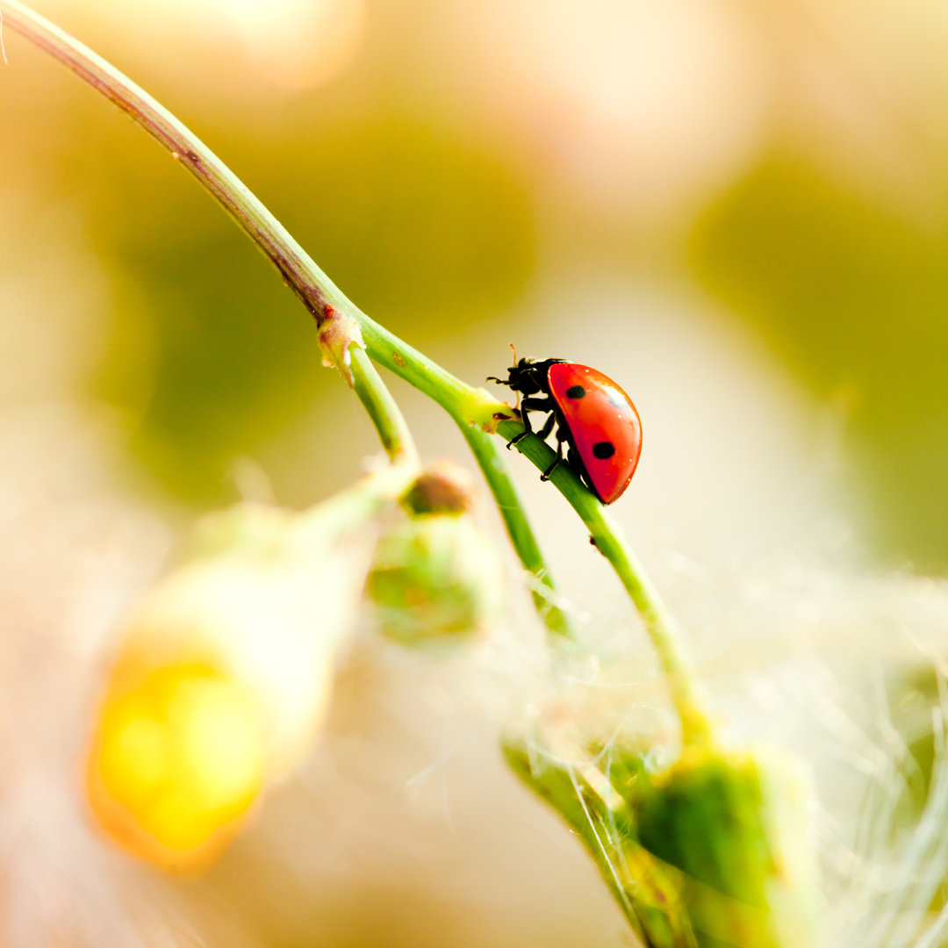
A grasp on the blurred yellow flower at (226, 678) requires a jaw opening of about 0.009 m.
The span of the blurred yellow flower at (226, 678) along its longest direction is 0.017 m.
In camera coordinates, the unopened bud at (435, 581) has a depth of 0.043 m.
